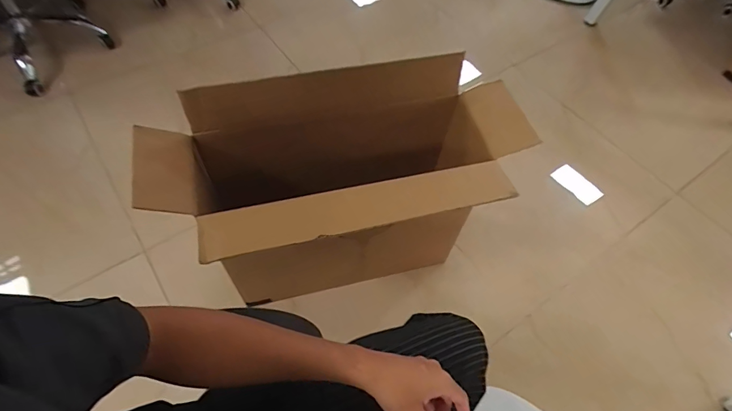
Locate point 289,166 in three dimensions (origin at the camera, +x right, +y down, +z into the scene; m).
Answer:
(-0.208, -0.105, 1.117)

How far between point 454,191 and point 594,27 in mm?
2001

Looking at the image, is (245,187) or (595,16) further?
(595,16)

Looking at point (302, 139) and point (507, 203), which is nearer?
point (302, 139)

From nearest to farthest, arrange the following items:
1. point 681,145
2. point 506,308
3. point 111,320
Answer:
1. point 111,320
2. point 506,308
3. point 681,145

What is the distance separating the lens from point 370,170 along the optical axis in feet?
3.786

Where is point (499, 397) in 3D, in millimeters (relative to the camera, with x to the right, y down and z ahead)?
(327, 469, 1009)

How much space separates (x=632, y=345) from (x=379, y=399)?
1.073 m

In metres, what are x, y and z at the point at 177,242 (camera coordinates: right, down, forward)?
(-0.599, 0.116, 1.314)

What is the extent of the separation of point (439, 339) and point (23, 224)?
4.952 ft

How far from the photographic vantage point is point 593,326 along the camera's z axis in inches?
47.57

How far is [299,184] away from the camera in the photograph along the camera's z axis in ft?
3.878

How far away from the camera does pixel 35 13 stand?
181.5cm

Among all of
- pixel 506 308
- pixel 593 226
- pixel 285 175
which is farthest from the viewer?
pixel 593 226

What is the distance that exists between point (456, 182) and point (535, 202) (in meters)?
0.671

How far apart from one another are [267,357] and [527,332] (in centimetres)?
96.8

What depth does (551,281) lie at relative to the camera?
50.07 inches

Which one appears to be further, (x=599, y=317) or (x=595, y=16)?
(x=595, y=16)

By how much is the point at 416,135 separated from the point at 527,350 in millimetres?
674

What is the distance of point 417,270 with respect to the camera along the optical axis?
127.4 cm

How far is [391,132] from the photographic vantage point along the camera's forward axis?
1056 mm

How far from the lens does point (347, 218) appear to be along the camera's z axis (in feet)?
2.455

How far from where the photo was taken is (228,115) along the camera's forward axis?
2.886 ft
